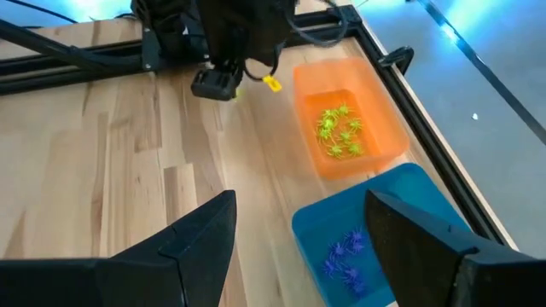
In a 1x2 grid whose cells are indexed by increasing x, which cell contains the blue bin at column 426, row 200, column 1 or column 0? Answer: Column 1.
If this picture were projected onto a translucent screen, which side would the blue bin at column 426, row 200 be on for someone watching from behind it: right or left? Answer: Left.
